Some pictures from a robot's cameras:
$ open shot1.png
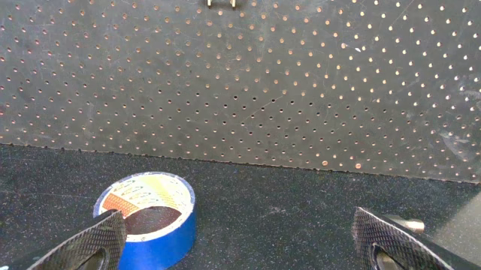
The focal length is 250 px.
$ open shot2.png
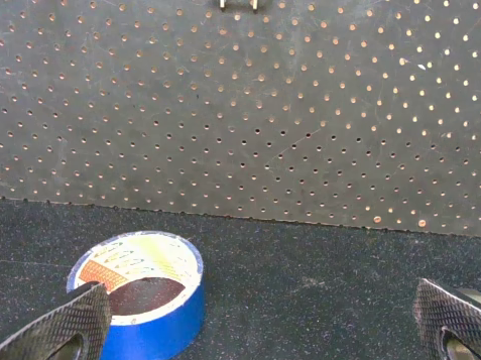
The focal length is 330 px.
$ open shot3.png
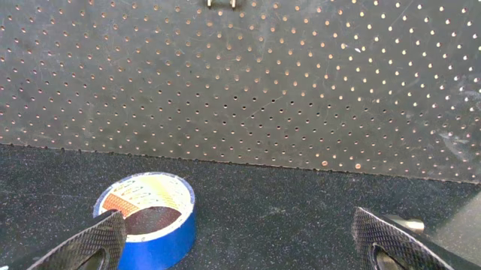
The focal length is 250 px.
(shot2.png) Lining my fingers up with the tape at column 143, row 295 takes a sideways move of 11 centimeters to the left.
